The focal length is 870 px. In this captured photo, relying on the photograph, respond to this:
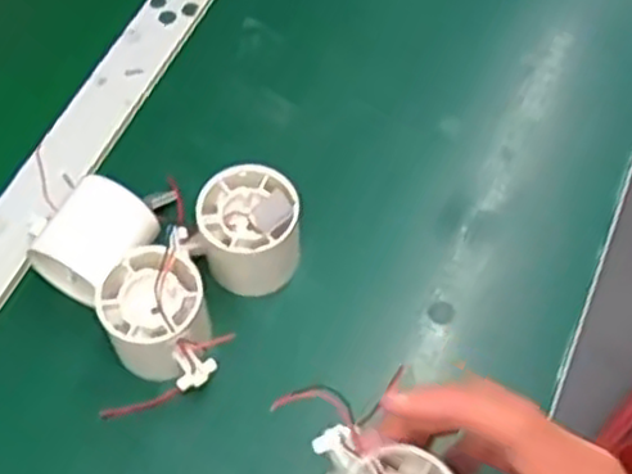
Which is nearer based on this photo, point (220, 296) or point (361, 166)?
point (220, 296)

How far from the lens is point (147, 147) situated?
1.743ft

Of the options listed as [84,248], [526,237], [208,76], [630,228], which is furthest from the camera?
[630,228]

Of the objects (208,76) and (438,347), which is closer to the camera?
(438,347)

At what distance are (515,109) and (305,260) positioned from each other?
16.8 cm

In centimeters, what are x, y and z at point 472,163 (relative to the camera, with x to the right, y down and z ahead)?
(9.4, -4.4, 53.5)

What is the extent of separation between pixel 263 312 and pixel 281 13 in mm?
223

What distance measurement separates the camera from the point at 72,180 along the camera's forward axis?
524 mm

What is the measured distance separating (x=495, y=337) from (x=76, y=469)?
0.23m

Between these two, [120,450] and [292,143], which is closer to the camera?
[120,450]

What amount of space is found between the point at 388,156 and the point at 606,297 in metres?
0.97

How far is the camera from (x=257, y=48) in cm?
58.5

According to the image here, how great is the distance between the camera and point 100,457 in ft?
1.49

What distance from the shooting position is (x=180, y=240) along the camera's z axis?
1.585ft

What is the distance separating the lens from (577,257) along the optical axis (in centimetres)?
51.1

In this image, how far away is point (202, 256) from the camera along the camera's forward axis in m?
0.48

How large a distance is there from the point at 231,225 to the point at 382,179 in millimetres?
113

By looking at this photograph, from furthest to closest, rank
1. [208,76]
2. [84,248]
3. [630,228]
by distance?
1. [630,228]
2. [208,76]
3. [84,248]

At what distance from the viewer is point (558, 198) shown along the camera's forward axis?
1.748 ft

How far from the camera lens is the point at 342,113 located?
558mm

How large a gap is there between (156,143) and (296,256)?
0.386 ft

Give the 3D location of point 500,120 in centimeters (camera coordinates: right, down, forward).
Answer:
(11.4, -7.2, 54.8)

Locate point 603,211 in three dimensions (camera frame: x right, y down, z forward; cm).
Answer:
(17.1, -1.6, 53.6)
